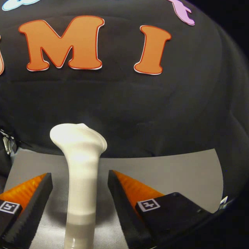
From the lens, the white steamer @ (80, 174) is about 15.9 cm away.
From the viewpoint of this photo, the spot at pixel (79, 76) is 57.6 cm away.
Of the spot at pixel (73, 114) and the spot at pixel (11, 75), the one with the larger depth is the spot at pixel (73, 114).
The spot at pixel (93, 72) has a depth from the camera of 58.1 cm.
